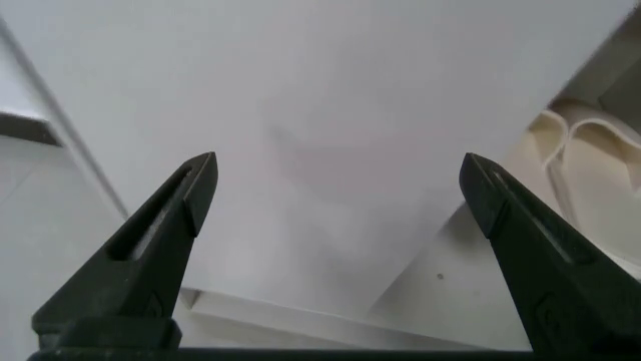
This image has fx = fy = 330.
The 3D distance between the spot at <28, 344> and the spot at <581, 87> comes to 79.1 cm.
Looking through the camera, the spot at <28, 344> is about 49.8 cm away.
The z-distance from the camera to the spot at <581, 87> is 30.8 cm.
